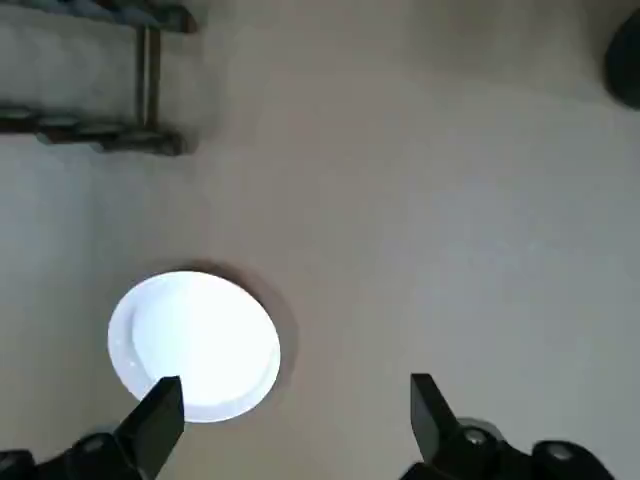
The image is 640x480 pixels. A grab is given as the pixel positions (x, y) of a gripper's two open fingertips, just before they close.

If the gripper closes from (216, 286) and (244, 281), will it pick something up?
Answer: No

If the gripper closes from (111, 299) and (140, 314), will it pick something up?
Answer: Yes

